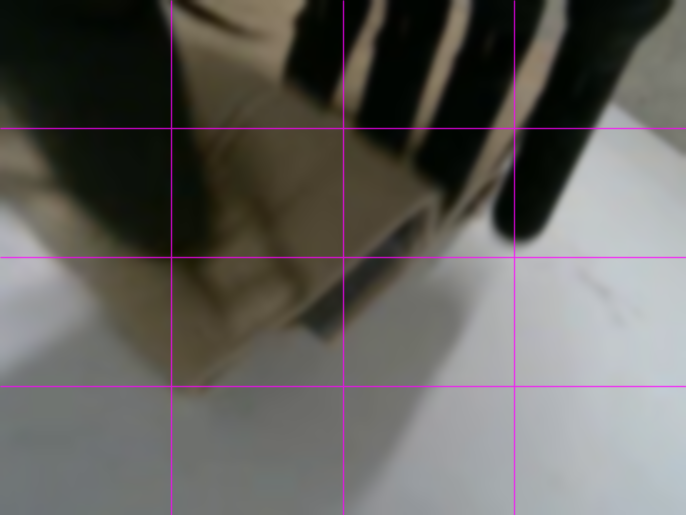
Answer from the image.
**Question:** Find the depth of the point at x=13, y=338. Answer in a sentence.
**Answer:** Measured from the camera, the point at x=13, y=338 is 11.2 cm away.

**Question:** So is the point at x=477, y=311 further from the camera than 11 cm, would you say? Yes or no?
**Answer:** Yes.

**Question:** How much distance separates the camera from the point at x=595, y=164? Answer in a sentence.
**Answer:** The distance between the lens and the point at x=595, y=164 is 37.1 cm.

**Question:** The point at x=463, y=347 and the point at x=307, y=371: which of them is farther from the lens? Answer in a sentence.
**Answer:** As for the point at x=463, y=347 and the point at x=307, y=371, the farther away is the point at x=463, y=347.

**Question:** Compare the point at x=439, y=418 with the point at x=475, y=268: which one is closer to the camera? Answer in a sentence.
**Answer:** When the point at x=439, y=418 and the point at x=475, y=268 are compared by distance to the camera, the closer is the point at x=439, y=418.

